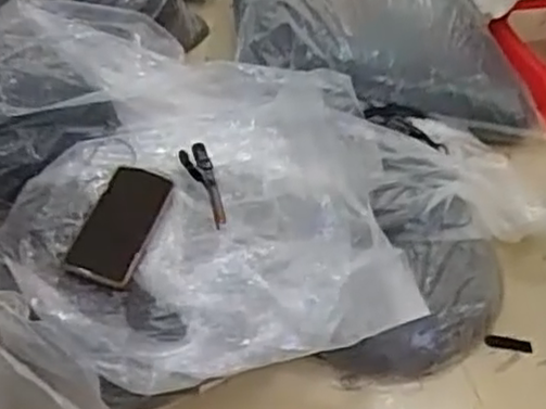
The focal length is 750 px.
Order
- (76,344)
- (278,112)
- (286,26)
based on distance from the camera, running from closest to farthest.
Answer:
(76,344) → (278,112) → (286,26)

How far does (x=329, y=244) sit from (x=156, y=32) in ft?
1.70

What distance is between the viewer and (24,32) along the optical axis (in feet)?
3.37

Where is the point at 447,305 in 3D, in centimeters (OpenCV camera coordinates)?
(22.5, 13.1, 100.9)

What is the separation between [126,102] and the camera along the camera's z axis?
101.9 cm

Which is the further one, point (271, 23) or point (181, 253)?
point (271, 23)

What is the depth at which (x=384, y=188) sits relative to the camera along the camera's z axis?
3.422ft

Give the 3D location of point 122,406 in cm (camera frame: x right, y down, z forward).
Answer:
(-17.9, 23.9, 88.6)

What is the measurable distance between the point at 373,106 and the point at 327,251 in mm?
419

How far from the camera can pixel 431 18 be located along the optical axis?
4.359ft

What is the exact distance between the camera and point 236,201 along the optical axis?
90.8cm

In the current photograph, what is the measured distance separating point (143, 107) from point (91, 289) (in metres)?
0.31

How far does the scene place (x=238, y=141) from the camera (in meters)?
0.97

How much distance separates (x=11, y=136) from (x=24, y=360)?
0.31m

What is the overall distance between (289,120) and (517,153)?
0.50 meters

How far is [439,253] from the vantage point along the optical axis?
1013 millimetres

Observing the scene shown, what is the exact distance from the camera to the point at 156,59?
1.09 meters

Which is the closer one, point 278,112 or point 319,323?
point 319,323

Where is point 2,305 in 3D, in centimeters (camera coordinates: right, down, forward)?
(-29.0, 10.8, 78.7)

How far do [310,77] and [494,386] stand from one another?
1.615ft

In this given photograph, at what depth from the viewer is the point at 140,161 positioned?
92.2 cm

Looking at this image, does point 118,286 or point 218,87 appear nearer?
point 118,286

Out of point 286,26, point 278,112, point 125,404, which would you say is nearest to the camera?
point 125,404
